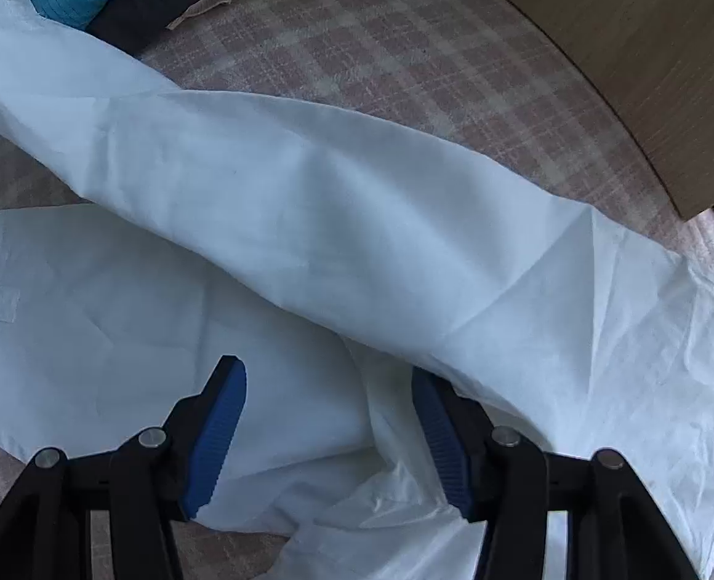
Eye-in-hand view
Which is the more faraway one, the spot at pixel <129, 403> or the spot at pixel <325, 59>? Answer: The more distant is the spot at pixel <325, 59>.
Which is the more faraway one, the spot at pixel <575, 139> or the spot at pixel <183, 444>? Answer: The more distant is the spot at pixel <575, 139>.
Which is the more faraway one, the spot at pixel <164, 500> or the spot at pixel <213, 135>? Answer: The more distant is the spot at pixel <213, 135>.
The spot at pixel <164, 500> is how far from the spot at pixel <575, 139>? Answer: Straight line: 247 millimeters.
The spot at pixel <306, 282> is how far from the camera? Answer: Maybe 118 millimeters.
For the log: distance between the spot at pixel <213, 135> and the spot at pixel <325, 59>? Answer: ~110 millimeters
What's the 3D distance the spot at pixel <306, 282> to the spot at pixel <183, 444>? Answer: About 62 millimeters, straight-line.
